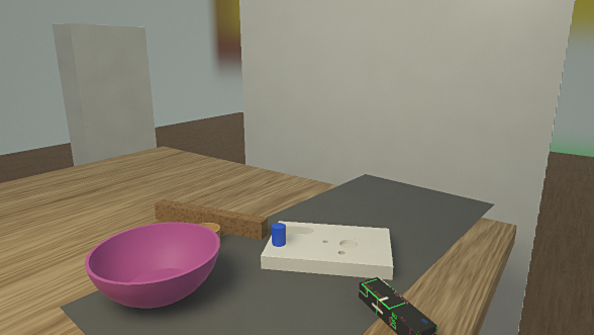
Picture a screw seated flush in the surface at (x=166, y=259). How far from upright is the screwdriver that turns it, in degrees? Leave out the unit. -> 43
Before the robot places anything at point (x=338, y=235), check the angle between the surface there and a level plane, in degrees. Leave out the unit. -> 1
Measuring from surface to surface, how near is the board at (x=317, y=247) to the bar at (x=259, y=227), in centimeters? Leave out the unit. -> 1.3
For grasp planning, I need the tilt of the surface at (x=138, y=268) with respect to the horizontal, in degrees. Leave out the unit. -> 41
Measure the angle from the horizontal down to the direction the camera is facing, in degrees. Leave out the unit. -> 17
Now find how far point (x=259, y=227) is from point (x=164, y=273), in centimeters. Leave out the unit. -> 12.4
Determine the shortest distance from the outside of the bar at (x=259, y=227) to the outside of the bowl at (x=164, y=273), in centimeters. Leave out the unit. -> 7.4
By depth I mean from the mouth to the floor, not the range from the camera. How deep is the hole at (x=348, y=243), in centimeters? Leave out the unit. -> 0.5
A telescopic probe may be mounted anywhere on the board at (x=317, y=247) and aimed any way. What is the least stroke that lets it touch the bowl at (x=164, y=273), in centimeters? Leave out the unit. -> 5.0
